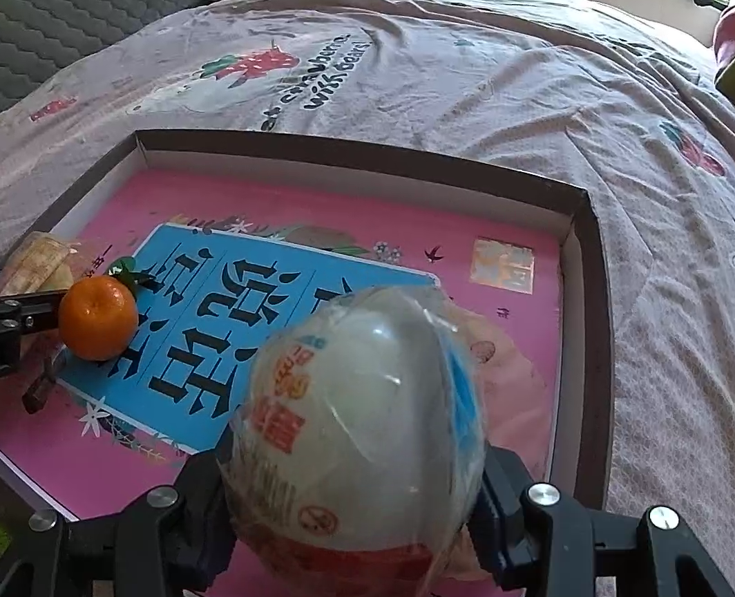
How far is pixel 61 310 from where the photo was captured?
0.15 metres

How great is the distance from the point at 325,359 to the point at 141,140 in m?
0.27

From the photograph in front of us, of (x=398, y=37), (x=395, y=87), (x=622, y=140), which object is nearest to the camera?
(x=622, y=140)

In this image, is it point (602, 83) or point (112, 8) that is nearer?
point (602, 83)

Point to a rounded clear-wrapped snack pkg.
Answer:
(361, 450)

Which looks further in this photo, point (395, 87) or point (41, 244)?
point (395, 87)

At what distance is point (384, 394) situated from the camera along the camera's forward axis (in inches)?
3.10

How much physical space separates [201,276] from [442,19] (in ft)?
1.77

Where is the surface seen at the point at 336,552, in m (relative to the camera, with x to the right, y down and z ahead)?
(-0.006, 0.049, 0.071)

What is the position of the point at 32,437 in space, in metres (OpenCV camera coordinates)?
(-0.155, 0.064, 0.143)

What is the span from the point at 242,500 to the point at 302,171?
7.98 inches

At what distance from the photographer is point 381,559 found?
71 mm

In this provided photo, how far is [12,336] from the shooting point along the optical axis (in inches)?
4.44

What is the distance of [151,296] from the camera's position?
196 mm

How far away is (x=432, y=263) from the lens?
203 mm

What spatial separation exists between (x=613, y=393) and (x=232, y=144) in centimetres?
24.7

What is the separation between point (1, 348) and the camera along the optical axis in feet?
0.36

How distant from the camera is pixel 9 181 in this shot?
28.6 cm
